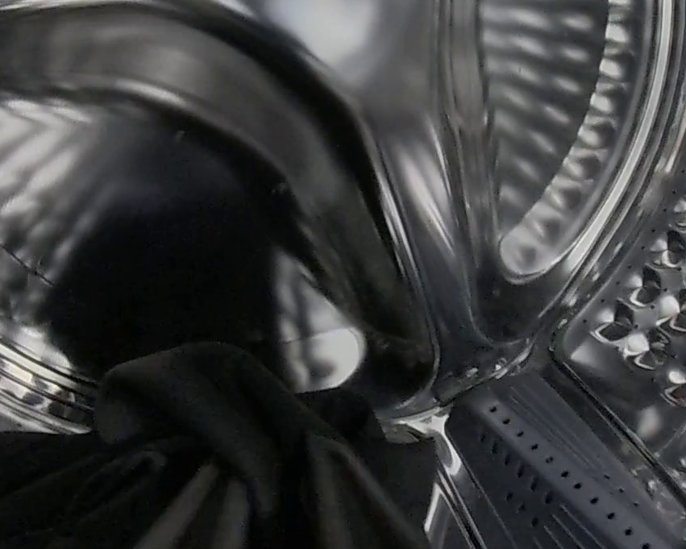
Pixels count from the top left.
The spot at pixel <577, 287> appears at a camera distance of 248 millimeters.
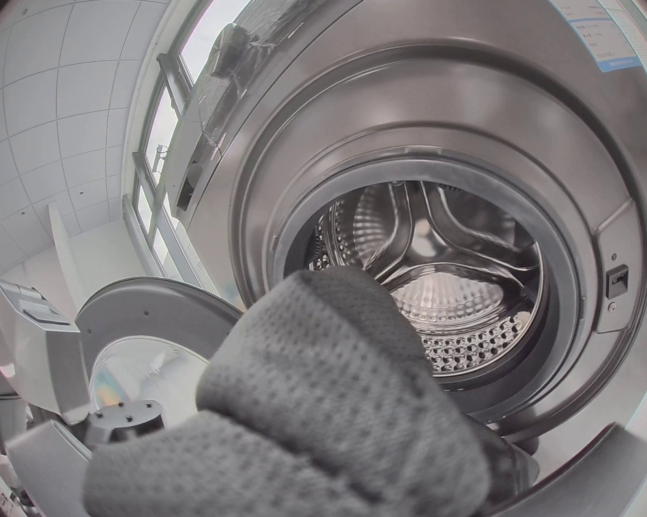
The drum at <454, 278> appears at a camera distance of 405 millimeters.
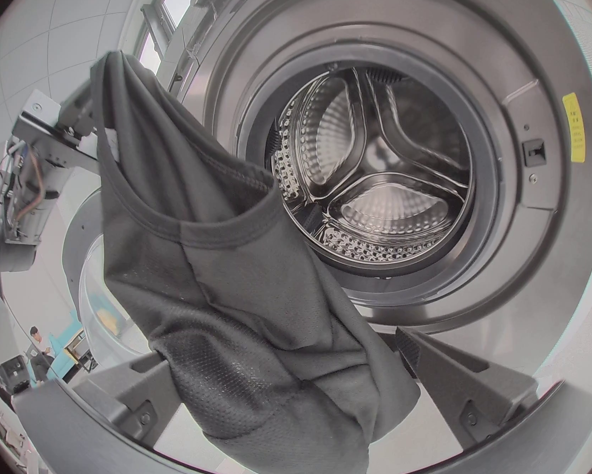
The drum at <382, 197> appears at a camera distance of 453 millimeters.
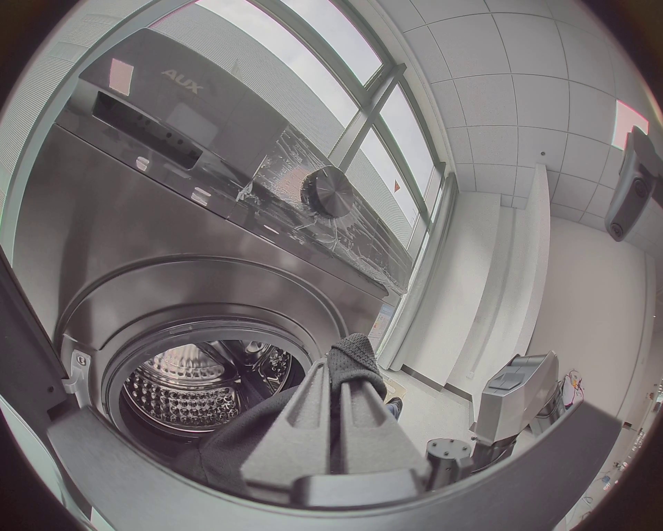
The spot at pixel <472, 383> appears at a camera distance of 1678 millimeters.
